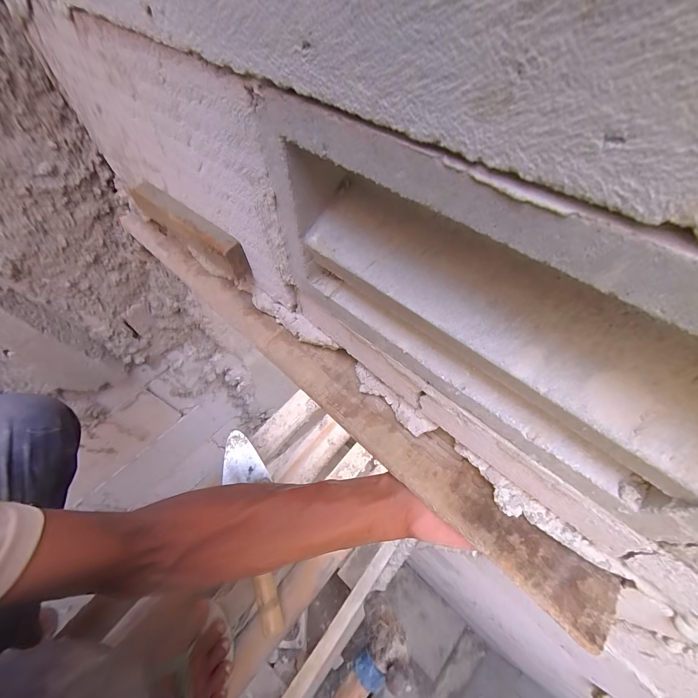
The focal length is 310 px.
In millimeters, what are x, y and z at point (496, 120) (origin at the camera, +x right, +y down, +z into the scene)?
(45, -70, 94)

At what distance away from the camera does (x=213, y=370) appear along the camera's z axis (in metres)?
0.865

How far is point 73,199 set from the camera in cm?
44.5

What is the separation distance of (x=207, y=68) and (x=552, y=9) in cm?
18.0

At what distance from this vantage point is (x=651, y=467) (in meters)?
0.142

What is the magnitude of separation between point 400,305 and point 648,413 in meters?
0.131

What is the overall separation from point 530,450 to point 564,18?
20.1 centimetres

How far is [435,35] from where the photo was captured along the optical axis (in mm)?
92

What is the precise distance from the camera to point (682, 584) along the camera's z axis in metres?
0.180

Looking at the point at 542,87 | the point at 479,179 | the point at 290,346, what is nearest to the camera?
the point at 542,87

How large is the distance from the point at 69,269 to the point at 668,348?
0.696 m

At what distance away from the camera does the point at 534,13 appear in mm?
75

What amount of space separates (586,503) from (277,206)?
278 millimetres

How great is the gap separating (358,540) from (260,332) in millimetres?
241

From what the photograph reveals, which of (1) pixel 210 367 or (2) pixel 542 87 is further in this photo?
(1) pixel 210 367

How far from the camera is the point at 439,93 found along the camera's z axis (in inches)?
3.96

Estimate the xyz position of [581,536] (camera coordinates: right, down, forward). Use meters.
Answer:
(0.169, 0.136, 0.224)

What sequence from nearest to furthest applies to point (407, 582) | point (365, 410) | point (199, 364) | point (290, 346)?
point (365, 410) < point (290, 346) < point (199, 364) < point (407, 582)

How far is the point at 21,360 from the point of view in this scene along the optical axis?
1.634 feet

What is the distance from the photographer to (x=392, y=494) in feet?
0.988

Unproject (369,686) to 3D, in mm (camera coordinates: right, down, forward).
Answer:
(20, 330, 303)

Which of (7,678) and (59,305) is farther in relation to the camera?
(59,305)

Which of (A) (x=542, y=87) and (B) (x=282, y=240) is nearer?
(A) (x=542, y=87)
